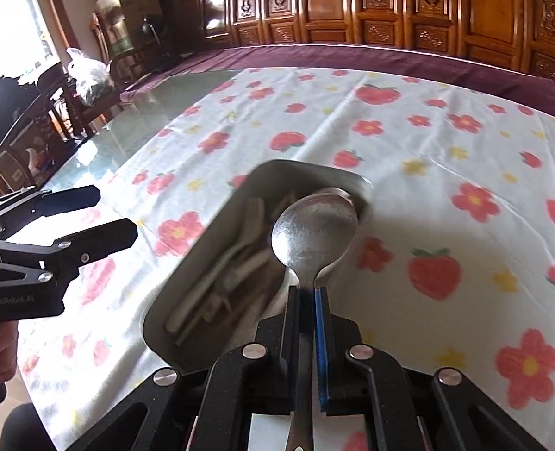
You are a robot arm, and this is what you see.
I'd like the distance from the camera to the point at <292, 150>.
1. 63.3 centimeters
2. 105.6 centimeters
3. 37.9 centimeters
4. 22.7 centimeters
3.
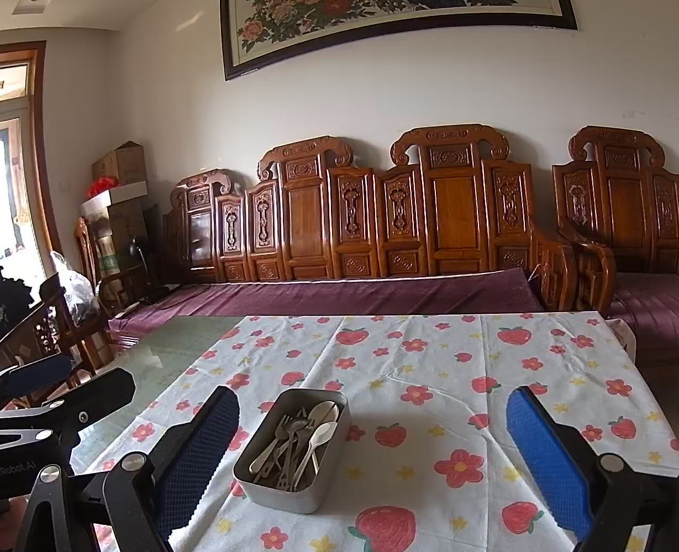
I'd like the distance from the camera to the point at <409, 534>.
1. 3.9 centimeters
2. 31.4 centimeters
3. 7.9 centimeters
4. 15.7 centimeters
2.
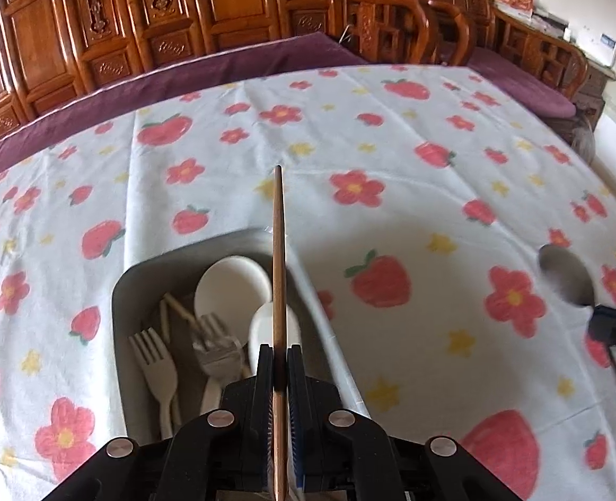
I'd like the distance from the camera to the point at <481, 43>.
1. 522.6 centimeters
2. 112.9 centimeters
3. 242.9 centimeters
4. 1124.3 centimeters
2.
